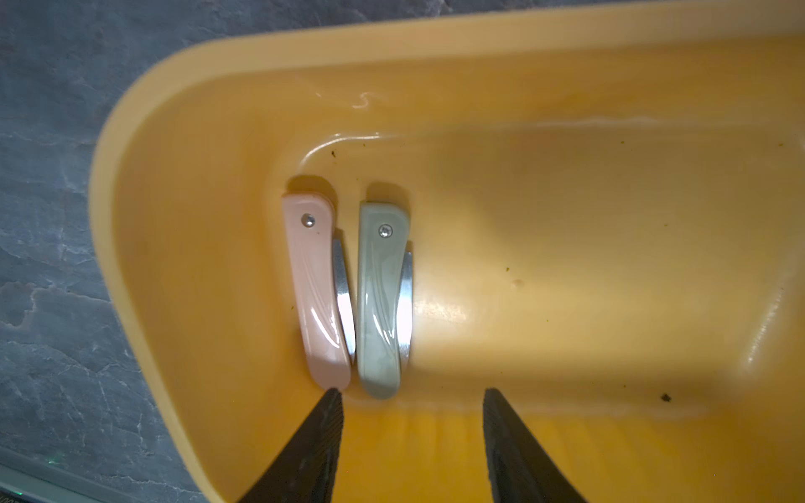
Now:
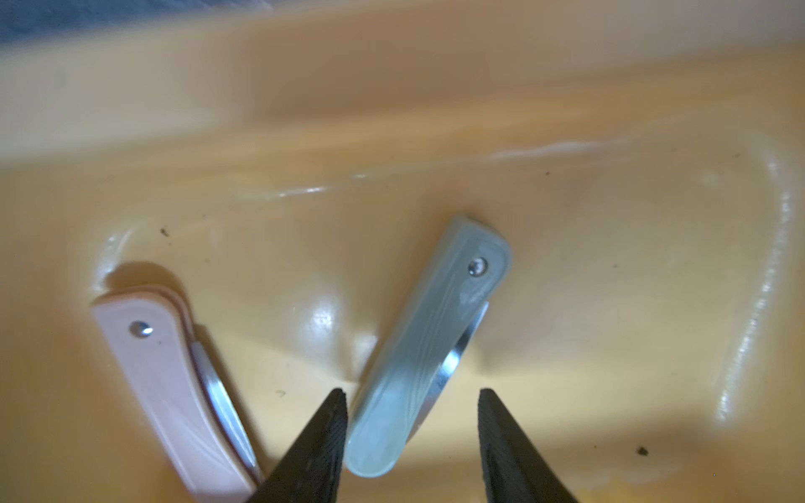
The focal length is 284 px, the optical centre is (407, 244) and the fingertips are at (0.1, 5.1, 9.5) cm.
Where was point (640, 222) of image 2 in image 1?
[691, 192]
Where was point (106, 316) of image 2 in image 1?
[290, 206]
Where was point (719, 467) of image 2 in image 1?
[734, 416]
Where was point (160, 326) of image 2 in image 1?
[321, 221]
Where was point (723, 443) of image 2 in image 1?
[740, 396]
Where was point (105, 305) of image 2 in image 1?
[291, 198]
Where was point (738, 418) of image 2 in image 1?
[756, 378]
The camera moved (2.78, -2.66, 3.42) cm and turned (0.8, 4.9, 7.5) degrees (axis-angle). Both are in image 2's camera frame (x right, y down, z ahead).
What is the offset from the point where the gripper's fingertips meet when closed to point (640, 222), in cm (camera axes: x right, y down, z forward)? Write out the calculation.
In image 1: (691, 192)
Lens distortion: small
Without the rotation = (691, 192) rotated by (-0.8, -4.9, -7.5) degrees = (637, 168)
Shift in y = 168 - 222 = -54 px
Pixels from centre = 168 - 244 = -76 px
Depth = (focal length · move down - pixels from centre · move ahead) / shift = (284 · (-2.66) - (-76) · 3.42) / (-54) = (-755.44 - (-259.92)) / (-54) = -495.52 / (-54) = 9.2 cm
Right of the camera = (x - centre x) · depth / focal length = (640 - 407) · 9.2 / 284 = 7.5 cm
Down from the camera = (y - centre y) · depth / focal length = (222 - 244) · 9.2 / 284 = -0.7 cm
Offset = (right, down, depth) - fingertips = (7.5, -0.7, 9.2) - (0.1, 5.1, 9.5) = (7.4, -5.8, -0.3) cm
Would closing now pinch that exact spot? no
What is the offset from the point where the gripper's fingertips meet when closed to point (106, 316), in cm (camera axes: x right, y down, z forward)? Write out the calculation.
In image 1: (290, 206)
Lens distortion: small
Without the rotation = (290, 206) rotated by (-0.8, -4.9, -7.5) degrees = (257, 226)
Shift in x = 257 - 106 = 151 px
Pixels from centre = 257 - 407 = -150 px
Depth = (focal length · move right - pixels from centre · move ahead) / shift = (284 · 2.78 - (-150) · 3.42) / 151 = (789.52 - (-513)) / 151 = 1302.52 / 151 = 8.6 cm
Right of the camera = (x - centre x) · depth / focal length = (106 - 407) · 8.6 / 284 = -9.1 cm
Down from the camera = (y - centre y) · depth / focal length = (316 - 244) · 8.6 / 284 = 2.2 cm
Offset = (right, down, depth) - fingertips = (-9.1, 2.2, 8.6) - (0.1, 5.1, 9.5) = (-9.2, -2.9, -0.9) cm
Would closing now pinch that exact spot? no
